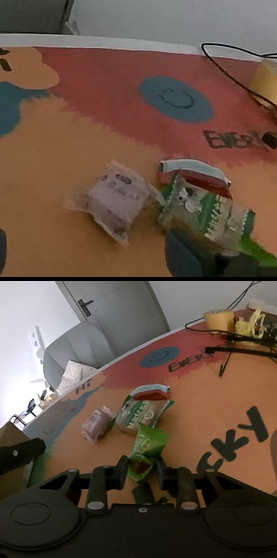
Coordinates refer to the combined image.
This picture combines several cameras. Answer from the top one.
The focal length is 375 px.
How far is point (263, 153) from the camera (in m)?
0.400
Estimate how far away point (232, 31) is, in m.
1.040
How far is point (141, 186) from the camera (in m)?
0.270
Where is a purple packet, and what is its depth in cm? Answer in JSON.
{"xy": [115, 199], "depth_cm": 25.3}
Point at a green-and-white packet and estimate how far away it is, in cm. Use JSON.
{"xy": [201, 210], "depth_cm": 27.1}
